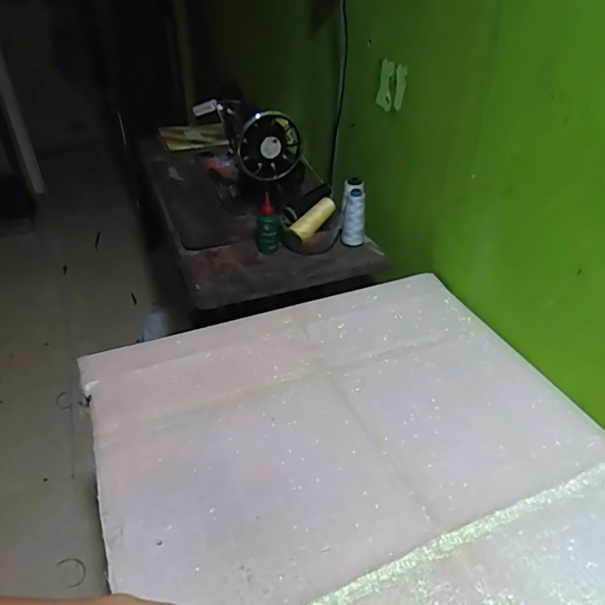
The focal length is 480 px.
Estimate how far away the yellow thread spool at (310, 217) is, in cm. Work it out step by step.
Opposite edges: (296, 235), (334, 202)
Real size: about 9.9 cm
Size in the image = sqrt((334 - 296)^2 + (235 - 202)^2) = 50 px
Distance = focal length * real size / size in the image = 480 * 9.9 / 50 = 95.0 cm
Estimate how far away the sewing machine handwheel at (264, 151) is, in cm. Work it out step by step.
Opposite edges: (268, 110), (268, 182)
Real size: about 14.5 cm
Size in the image = 182 - 110 = 72 px
Distance = focal length * real size / size in the image = 480 * 14.5 / 72 = 96.7 cm
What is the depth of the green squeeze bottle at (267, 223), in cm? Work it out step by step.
Opposite edges: (267, 192), (267, 254)
Real size: about 12.3 cm
Size in the image = 254 - 192 = 62 px
Distance = focal length * real size / size in the image = 480 * 12.3 / 62 = 95.2 cm
